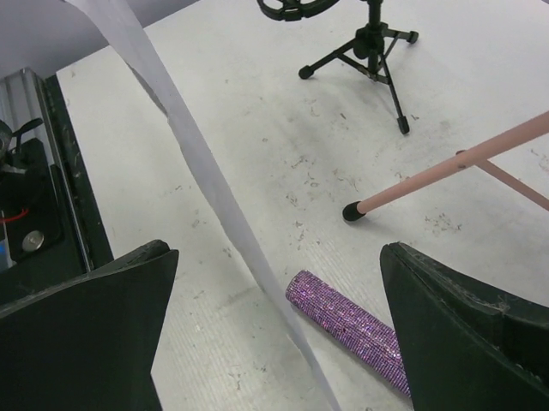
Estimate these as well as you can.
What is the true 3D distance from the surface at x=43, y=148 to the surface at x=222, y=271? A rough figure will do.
357 millimetres

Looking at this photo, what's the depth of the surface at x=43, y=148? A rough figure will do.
564 millimetres

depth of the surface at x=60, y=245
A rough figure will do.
482 millimetres

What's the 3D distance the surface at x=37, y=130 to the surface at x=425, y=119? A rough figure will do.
580 millimetres

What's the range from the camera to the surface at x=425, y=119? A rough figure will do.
473 millimetres

